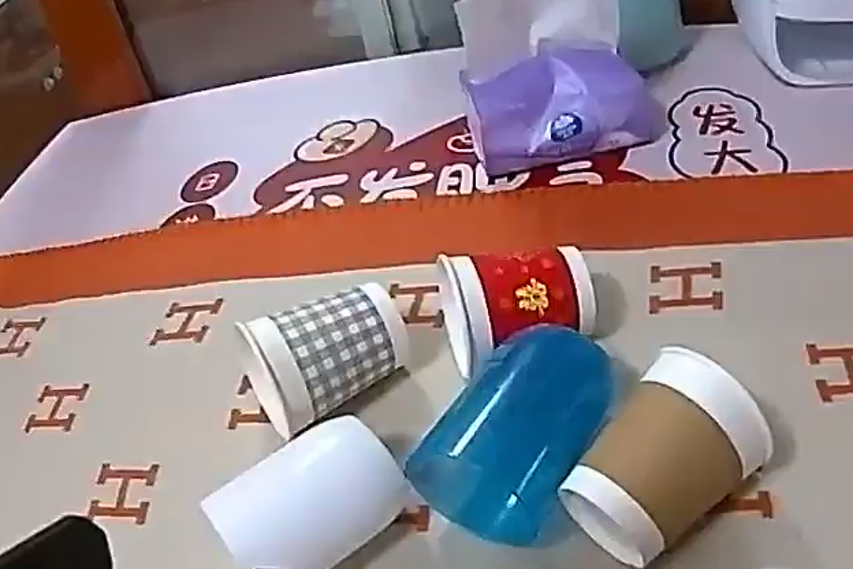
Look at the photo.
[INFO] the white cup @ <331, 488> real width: 61 mm.
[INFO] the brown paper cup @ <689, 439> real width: 61 mm.
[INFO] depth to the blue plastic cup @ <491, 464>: 366 mm.
